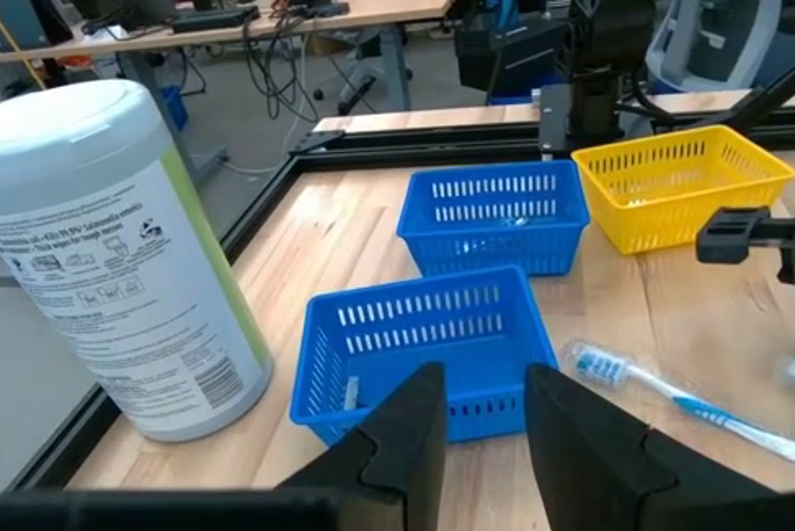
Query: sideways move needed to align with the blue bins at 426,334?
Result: left: 2.0 centimeters
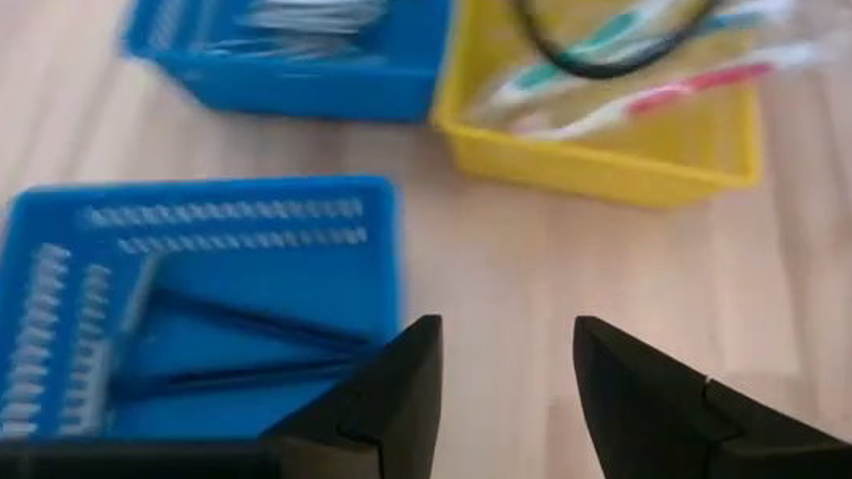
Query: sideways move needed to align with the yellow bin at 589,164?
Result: right: 4.9 centimeters
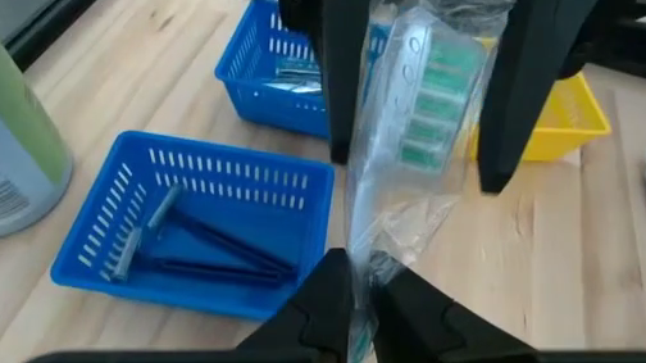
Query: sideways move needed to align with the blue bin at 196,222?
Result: left: 10.5 centimeters
